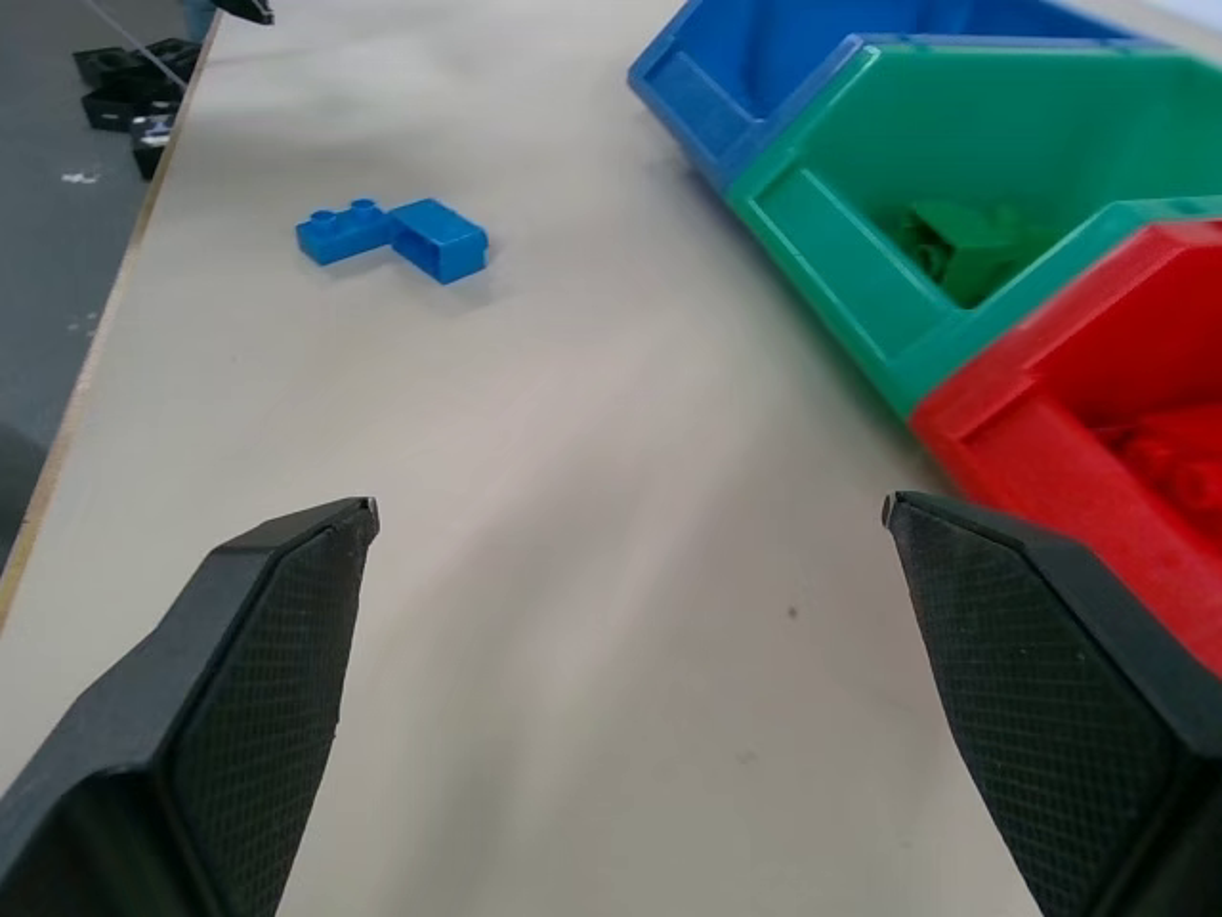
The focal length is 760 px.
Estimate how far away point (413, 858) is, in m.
0.130
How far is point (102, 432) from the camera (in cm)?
19.6
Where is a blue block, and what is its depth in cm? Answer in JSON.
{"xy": [440, 239], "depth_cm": 25.5}
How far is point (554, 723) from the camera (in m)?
0.151
